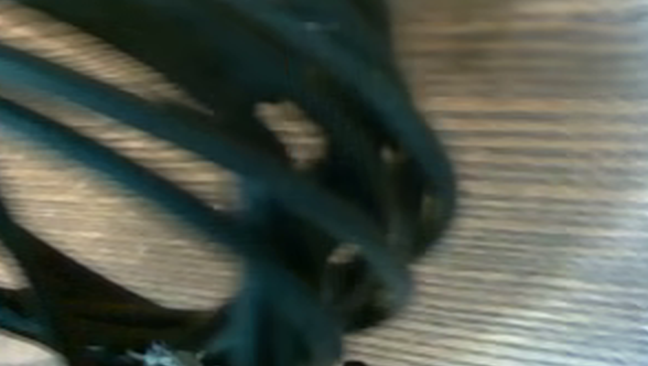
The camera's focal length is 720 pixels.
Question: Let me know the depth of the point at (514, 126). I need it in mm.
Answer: 174

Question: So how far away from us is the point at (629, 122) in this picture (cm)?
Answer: 16.0

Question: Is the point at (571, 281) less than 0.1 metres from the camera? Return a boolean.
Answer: False

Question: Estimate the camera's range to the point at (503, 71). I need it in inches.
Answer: 6.8

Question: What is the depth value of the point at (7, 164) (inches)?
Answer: 11.6

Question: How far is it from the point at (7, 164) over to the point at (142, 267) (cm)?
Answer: 8.7

